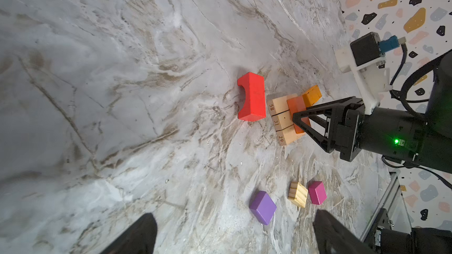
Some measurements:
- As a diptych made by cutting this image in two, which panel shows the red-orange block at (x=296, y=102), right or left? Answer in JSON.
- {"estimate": "right"}
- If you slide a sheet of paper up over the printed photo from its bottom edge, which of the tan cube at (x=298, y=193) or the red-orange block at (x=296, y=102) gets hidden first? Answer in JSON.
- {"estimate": "the tan cube"}
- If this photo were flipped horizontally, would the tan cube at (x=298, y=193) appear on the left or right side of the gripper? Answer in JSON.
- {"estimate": "left"}
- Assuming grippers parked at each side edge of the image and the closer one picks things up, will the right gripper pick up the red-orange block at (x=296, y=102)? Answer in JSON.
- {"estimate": "yes"}
